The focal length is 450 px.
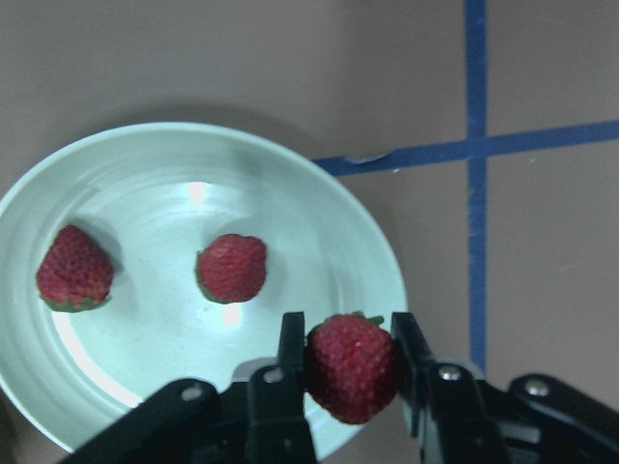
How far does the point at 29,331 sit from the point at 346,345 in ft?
0.546

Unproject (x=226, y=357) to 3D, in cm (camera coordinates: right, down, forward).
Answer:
(-4.9, 6.9, 24.7)

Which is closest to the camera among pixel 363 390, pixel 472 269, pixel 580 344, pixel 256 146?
pixel 363 390

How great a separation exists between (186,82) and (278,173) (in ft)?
0.185

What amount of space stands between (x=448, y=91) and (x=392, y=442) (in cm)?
21.2

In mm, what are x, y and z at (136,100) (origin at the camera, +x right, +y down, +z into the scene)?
(-80, -58, 201)

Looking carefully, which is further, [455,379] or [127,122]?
[127,122]

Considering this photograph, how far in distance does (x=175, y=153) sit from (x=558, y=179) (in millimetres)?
188

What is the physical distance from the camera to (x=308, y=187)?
210 mm

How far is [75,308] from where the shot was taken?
0.672 feet

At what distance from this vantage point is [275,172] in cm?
20.7

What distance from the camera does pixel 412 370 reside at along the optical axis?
121mm

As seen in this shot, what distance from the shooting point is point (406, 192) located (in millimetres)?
226

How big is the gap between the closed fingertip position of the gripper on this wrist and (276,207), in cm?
8.2

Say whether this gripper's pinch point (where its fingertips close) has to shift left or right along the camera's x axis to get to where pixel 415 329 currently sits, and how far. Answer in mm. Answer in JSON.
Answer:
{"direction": "right", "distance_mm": 19}

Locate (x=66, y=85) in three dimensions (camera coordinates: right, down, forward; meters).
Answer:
(-0.109, -0.063, 0.196)

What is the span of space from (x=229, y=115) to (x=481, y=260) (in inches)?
5.90

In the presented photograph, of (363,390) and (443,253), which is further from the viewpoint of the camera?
(443,253)

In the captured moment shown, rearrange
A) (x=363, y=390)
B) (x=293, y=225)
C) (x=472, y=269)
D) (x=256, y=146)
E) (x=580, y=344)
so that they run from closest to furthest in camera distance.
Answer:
(x=363, y=390)
(x=256, y=146)
(x=293, y=225)
(x=472, y=269)
(x=580, y=344)

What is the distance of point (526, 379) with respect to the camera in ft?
0.355

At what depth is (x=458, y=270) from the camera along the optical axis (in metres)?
0.244

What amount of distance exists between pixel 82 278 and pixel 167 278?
3.9 centimetres

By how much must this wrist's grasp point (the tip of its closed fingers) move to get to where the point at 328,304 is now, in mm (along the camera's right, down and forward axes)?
(-6, 0, 79)

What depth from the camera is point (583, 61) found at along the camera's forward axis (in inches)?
8.27

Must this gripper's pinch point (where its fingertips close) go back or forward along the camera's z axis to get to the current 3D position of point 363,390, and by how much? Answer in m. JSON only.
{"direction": "back", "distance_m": 0.022}

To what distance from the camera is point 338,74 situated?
0.203 metres

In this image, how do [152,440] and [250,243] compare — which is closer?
[152,440]
